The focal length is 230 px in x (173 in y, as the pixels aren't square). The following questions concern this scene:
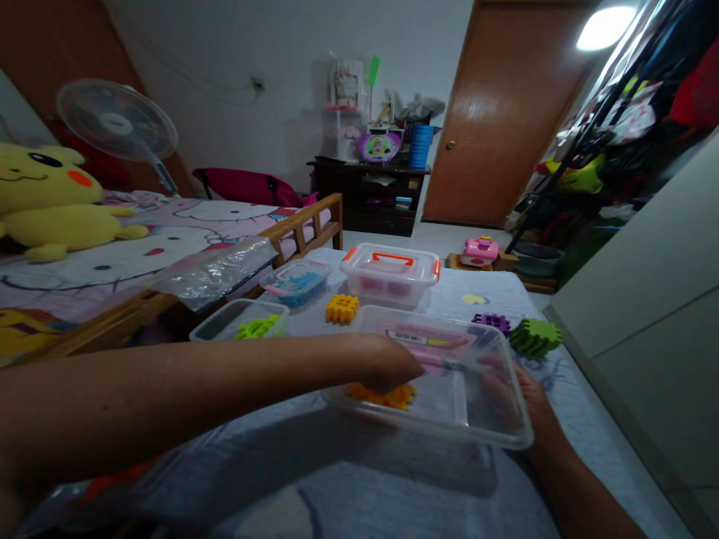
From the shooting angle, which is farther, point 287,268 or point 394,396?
point 287,268

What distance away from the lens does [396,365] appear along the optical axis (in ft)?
0.726

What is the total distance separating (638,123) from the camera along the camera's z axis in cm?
96.7

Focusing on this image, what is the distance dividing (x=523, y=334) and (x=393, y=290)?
27.0 cm

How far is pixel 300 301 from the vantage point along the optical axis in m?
0.490

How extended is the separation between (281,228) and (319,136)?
175.6 centimetres

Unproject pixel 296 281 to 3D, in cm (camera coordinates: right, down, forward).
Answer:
(-12.7, 3.1, 48.6)

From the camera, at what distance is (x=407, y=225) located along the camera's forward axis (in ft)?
6.645

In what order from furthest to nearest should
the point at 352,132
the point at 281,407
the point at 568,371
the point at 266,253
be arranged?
the point at 352,132 > the point at 266,253 > the point at 568,371 > the point at 281,407

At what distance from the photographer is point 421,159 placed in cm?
173.5

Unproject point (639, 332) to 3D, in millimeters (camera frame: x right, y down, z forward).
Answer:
(941, 280, 711)

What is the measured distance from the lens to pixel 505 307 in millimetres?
497

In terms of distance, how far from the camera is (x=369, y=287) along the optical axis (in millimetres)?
548

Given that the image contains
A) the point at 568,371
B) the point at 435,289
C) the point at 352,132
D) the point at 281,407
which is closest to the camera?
the point at 281,407

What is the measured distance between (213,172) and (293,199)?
1.470 ft

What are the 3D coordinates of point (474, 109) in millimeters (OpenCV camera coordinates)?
(894, -1658, 1706)

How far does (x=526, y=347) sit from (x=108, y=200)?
6.005 feet

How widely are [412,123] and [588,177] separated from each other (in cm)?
125.1

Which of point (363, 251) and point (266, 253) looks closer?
point (363, 251)

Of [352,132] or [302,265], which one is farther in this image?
[352,132]

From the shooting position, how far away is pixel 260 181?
1.225m

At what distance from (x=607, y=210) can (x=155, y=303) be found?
6.026 feet

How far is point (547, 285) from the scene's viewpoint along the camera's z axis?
1.341 m
